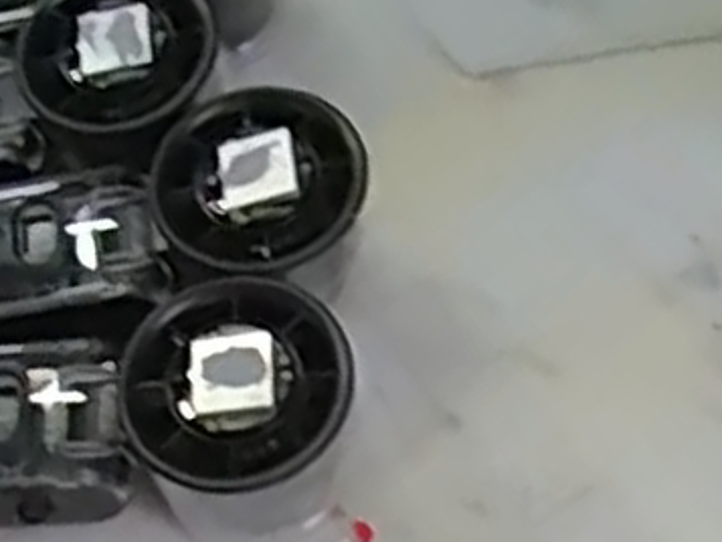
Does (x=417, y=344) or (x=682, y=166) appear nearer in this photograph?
(x=417, y=344)

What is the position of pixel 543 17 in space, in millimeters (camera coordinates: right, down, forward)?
(61, -85, 488)

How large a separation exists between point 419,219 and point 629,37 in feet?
0.360

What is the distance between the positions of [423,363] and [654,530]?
0.076 meters

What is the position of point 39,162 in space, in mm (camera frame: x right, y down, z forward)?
(-95, -32, 415)

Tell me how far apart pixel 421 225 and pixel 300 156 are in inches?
2.43

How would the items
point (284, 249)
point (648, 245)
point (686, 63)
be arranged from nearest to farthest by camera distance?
1. point (284, 249)
2. point (648, 245)
3. point (686, 63)

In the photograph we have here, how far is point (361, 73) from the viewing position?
0.472 meters

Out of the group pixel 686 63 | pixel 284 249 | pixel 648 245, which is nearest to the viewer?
pixel 284 249

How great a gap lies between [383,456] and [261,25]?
0.514 feet

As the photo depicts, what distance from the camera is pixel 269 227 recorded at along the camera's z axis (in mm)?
377

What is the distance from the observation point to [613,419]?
41.2cm

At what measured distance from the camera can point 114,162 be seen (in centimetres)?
40.6

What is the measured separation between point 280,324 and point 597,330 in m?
0.109

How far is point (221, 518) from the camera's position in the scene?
38.4cm

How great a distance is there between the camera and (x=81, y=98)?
1.318ft

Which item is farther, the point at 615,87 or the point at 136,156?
the point at 615,87

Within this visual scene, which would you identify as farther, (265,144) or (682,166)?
(682,166)

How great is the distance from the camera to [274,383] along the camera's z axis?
0.351 meters

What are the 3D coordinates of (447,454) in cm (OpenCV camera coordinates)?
(2.4, 5.1, 40.2)

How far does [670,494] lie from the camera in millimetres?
404

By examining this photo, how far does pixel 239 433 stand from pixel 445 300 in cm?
9.6

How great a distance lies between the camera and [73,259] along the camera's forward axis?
39.7 centimetres
